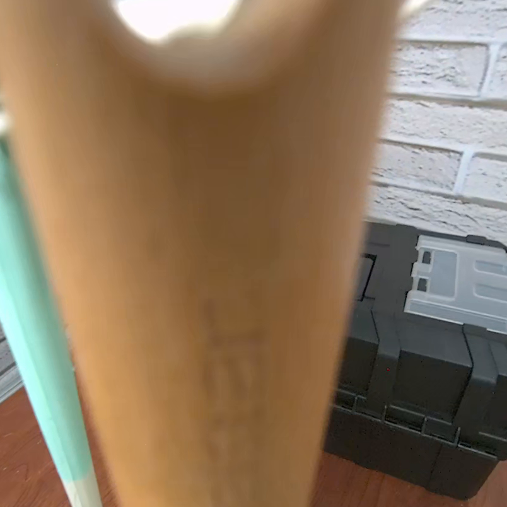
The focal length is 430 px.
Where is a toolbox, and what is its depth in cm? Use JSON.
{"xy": [439, 375], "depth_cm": 33.8}
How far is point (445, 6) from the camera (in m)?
0.360
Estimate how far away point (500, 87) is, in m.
0.367
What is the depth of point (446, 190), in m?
0.433
